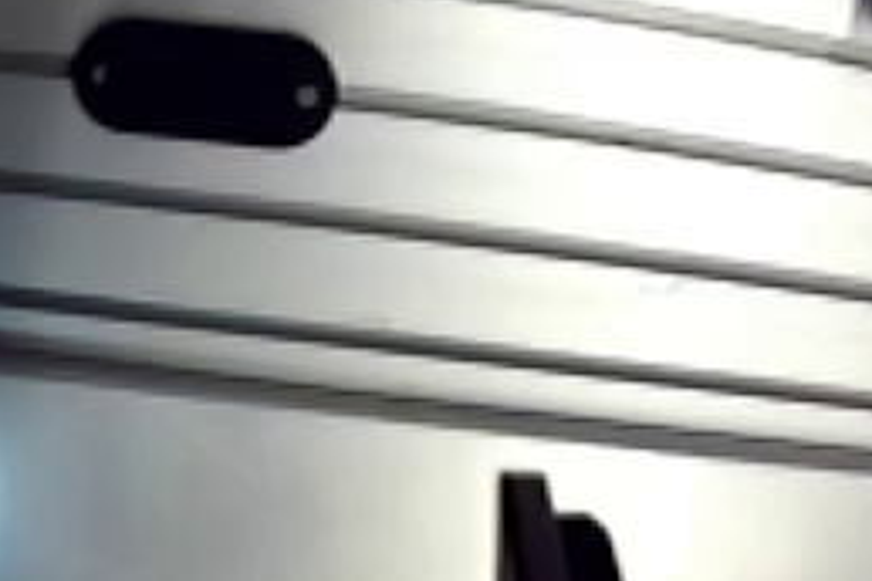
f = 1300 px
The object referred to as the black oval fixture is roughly 10.6cm long.
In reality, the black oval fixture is 4.5cm wide.
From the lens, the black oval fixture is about 48.7cm away.
